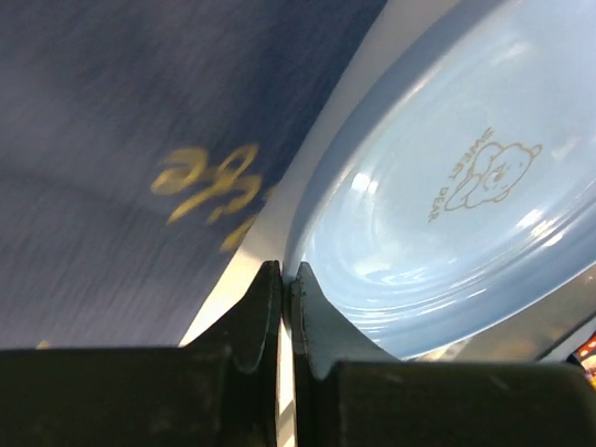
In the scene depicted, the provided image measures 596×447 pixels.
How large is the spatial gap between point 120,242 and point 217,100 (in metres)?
0.053

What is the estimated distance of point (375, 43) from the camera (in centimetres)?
14.2

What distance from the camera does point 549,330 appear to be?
0.492 metres

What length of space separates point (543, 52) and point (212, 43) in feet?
0.313

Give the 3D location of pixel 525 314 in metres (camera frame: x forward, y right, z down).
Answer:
(0.408, 0.213, 0.084)

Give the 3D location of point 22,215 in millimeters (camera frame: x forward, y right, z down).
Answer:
(111, -73, -2)

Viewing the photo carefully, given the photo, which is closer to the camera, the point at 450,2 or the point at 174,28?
the point at 174,28

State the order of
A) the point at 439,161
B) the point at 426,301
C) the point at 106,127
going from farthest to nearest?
1. the point at 426,301
2. the point at 439,161
3. the point at 106,127

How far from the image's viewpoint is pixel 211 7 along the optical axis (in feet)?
0.349

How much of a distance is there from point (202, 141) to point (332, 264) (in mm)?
67

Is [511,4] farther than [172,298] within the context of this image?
No

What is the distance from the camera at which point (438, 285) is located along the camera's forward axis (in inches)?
8.20

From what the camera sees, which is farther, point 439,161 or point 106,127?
point 439,161

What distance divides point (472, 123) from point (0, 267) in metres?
0.148

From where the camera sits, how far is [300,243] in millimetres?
124

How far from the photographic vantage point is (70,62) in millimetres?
97

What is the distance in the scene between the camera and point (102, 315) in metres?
0.144

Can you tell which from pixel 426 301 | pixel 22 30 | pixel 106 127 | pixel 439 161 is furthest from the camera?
pixel 426 301

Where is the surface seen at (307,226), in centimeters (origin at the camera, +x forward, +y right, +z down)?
(12.0, 0.3, 0.1)

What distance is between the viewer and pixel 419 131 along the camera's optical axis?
0.133m

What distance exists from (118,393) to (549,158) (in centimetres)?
18.8

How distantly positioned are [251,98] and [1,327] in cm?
10.2

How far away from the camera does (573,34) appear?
4.90 inches
